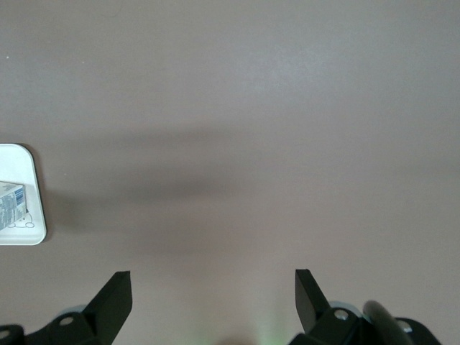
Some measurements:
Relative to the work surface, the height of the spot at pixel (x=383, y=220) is 0.000 m.
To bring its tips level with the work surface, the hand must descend 0.390 m.
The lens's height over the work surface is 0.532 m.
